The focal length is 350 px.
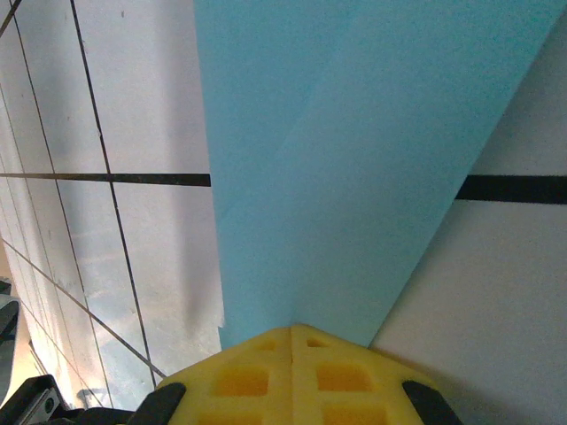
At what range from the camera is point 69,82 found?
17.1 cm

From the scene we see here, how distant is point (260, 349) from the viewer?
0.078 m

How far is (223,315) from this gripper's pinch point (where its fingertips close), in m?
0.035

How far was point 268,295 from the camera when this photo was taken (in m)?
0.098

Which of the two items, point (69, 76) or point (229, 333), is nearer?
point (229, 333)

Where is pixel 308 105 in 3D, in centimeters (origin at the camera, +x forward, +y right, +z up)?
(7.3, 0.5, 2.3)

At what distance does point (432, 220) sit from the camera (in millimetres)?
61

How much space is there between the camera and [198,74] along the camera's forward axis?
0.097m

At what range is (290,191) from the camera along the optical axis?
0.272 feet

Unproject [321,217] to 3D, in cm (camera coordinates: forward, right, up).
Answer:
(7.8, 0.8, 0.0)

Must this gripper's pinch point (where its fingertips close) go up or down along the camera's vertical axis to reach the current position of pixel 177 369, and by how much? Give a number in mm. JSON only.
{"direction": "down", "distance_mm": 36}

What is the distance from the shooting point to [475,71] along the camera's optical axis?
51mm

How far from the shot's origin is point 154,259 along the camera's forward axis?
149 mm

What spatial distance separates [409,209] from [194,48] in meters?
0.073

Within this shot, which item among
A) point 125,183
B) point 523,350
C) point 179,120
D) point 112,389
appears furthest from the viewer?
point 112,389

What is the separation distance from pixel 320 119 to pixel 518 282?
0.046 m

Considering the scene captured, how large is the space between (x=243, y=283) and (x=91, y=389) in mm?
302

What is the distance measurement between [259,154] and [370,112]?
3.2cm

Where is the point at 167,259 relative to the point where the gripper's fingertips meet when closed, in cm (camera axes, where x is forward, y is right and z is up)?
(4.6, -4.8, 1.7)

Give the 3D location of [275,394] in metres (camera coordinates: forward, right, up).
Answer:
(0.060, -0.001, -0.031)

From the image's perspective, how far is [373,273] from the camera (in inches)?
2.84

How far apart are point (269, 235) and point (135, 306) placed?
4.80 inches

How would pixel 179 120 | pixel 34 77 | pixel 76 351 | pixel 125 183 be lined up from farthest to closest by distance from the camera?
pixel 76 351 > pixel 34 77 > pixel 125 183 > pixel 179 120

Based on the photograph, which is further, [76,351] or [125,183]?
[76,351]

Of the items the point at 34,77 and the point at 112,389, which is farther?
the point at 112,389

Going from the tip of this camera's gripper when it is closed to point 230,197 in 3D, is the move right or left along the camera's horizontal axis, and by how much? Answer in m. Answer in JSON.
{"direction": "left", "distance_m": 0.017}

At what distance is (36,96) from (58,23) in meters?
0.076
